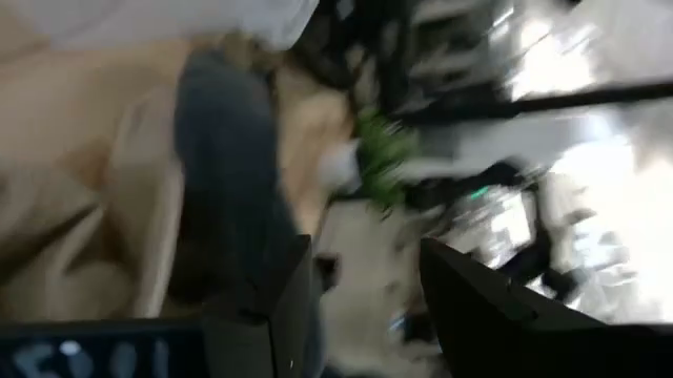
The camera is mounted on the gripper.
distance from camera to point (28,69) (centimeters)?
Around 16.5 cm.
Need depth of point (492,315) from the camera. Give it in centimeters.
Around 6.7 cm.
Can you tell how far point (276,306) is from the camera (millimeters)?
Around 63 mm.
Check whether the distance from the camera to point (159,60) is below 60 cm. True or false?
True.
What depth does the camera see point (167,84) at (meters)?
Around 0.230 m.
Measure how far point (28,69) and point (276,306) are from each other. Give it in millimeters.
Around 191 mm.
